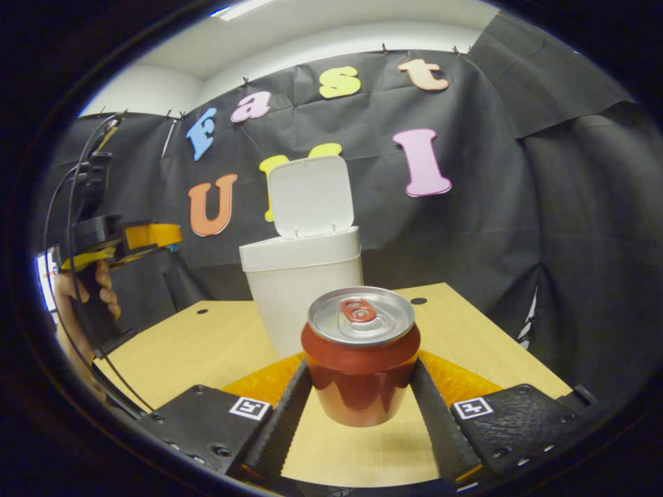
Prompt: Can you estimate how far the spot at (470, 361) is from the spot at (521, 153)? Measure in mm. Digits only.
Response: 835

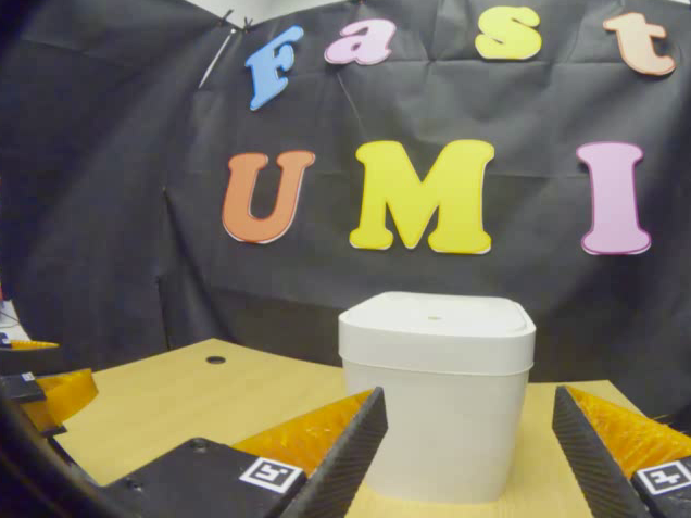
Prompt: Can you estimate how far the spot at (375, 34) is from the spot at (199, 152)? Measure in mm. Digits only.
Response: 721

